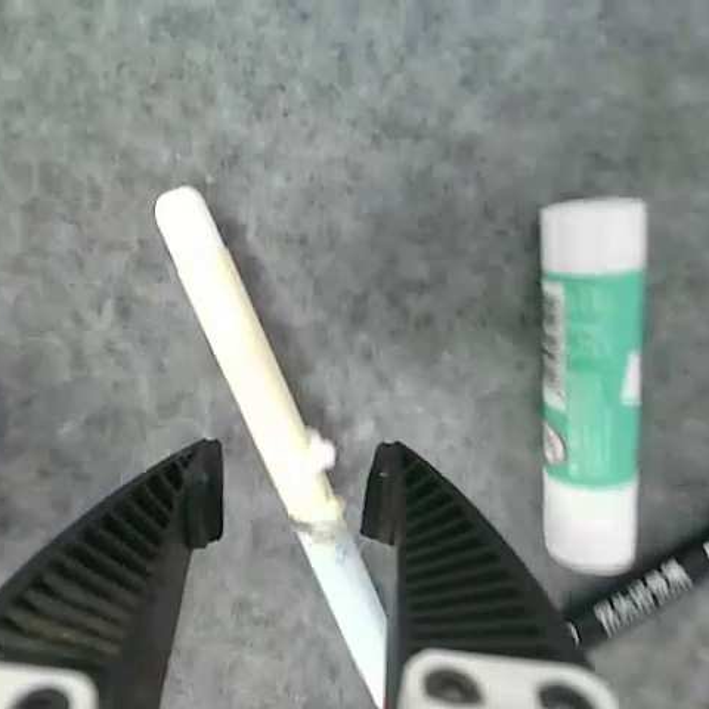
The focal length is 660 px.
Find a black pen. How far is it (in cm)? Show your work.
Location: (656, 584)
Endpoints: (649, 562), (671, 600)
Apparent size = √((671 - 649)² + (600 - 562)²) = 44 px
Real size ≈ 1.1 cm
Depth = focal length × real size / apparent size = 660 × 1.1 / 44 = 16.5 cm
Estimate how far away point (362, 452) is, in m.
0.165
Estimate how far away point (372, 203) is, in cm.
15.0
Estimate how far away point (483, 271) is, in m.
0.154
